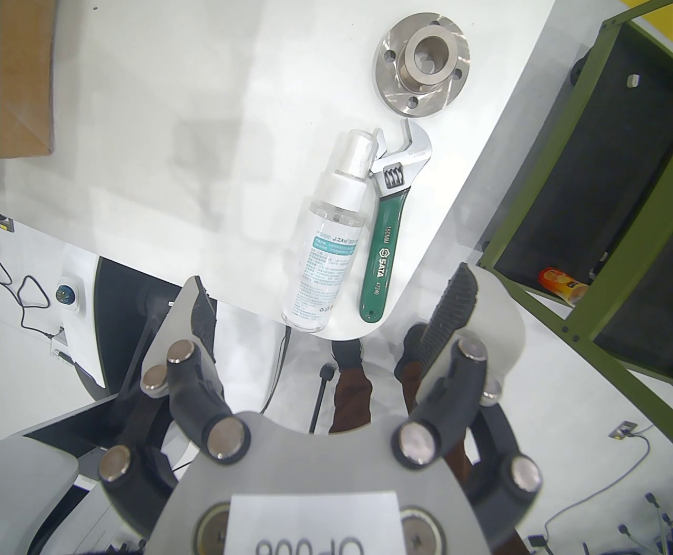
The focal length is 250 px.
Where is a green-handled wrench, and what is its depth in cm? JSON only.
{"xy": [390, 222], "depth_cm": 18.3}
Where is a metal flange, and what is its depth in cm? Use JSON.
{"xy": [421, 62], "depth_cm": 14.4}
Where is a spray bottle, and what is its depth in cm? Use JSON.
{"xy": [329, 241], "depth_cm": 16.3}
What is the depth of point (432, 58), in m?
0.139
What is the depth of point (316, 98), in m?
0.164
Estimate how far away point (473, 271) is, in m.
0.098
